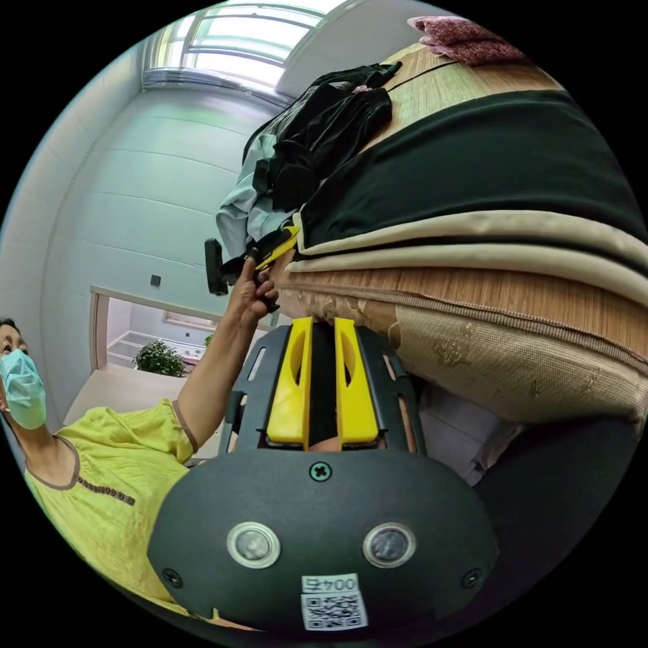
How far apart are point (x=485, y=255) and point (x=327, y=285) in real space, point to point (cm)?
27.9 cm
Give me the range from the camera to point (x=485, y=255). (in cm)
12.6 cm
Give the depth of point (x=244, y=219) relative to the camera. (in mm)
699 mm
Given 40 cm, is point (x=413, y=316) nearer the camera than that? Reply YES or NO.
YES
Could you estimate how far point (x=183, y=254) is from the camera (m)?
1.740 m
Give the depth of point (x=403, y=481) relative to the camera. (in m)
0.042 m
